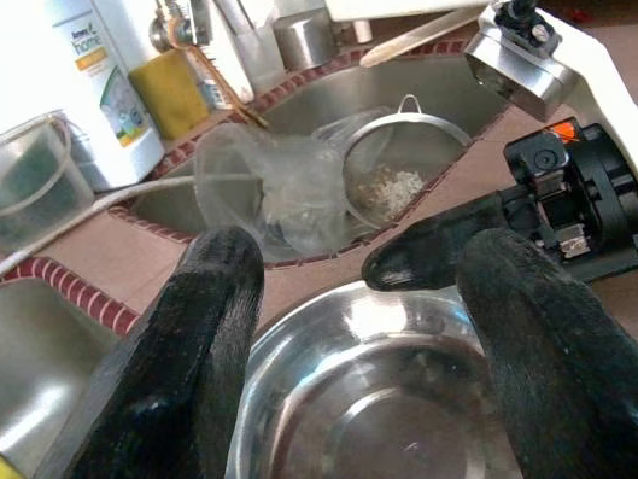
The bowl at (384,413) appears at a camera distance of 20.5 centimeters.
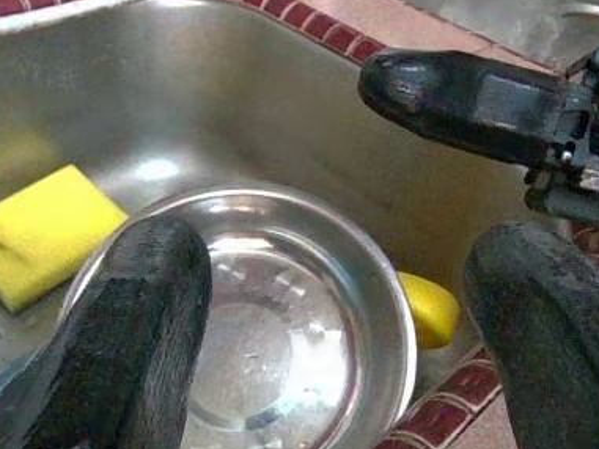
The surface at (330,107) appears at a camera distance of 39.4 centimeters.
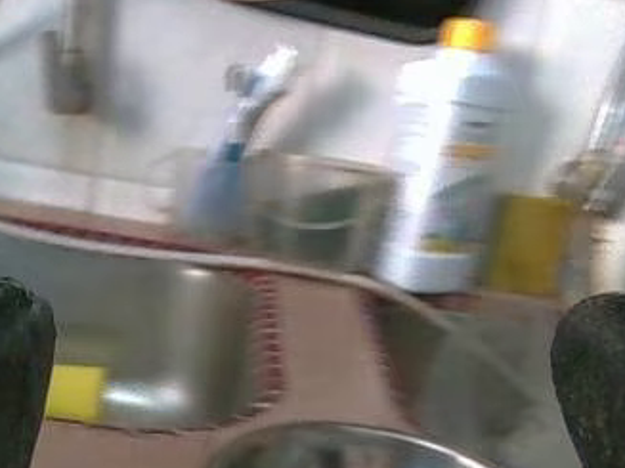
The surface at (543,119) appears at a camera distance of 73.3 centimeters.
